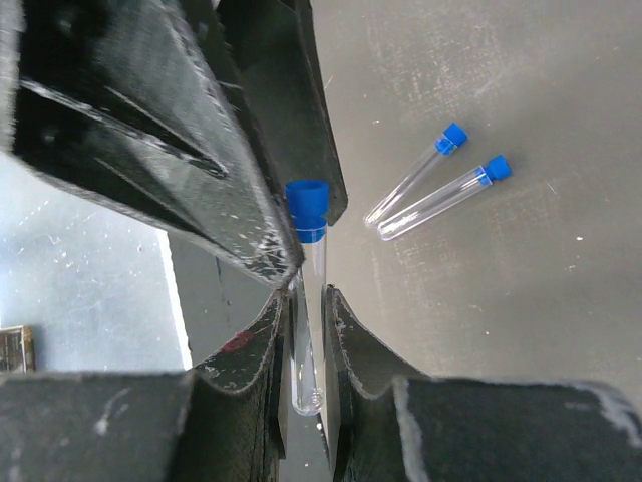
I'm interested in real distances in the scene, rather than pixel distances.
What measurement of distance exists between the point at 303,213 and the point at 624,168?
182 millimetres

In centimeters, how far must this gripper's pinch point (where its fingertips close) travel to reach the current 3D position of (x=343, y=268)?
13.3

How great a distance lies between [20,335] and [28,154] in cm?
49.8

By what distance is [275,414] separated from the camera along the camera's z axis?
75 mm

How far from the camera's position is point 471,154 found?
0.24 m

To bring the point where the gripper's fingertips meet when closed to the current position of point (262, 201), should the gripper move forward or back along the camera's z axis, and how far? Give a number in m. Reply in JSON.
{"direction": "back", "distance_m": 0.048}

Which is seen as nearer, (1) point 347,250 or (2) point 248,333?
(2) point 248,333

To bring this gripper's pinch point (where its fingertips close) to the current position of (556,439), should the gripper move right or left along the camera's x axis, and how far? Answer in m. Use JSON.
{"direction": "right", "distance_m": 0.022}

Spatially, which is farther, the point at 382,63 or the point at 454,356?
the point at 382,63

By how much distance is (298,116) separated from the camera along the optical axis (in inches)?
5.44

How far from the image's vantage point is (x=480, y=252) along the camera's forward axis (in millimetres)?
236

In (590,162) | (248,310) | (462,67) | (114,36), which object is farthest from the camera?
(248,310)

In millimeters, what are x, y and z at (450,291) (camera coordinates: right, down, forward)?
(81, 29, 244)

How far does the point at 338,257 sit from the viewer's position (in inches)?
11.11

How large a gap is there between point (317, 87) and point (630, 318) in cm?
19.6

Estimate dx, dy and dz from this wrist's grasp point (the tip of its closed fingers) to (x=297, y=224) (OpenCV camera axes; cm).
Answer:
(-0.4, -2.6, -2.3)

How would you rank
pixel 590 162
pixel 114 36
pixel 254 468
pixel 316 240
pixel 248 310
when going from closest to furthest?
pixel 254 468 → pixel 114 36 → pixel 316 240 → pixel 590 162 → pixel 248 310

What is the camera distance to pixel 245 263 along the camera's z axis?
0.11m

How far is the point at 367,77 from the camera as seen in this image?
0.892 ft

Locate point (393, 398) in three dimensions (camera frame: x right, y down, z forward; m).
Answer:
(0.007, 0.015, 0.038)

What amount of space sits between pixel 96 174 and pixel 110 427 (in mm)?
93

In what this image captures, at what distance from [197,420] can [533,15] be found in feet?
0.89

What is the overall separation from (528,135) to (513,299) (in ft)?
0.31

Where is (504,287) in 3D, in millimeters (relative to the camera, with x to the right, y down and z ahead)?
(107, 25, 229)

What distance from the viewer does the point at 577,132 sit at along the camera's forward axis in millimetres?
211

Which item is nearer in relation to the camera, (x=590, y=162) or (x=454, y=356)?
(x=590, y=162)

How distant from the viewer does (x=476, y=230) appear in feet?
0.78
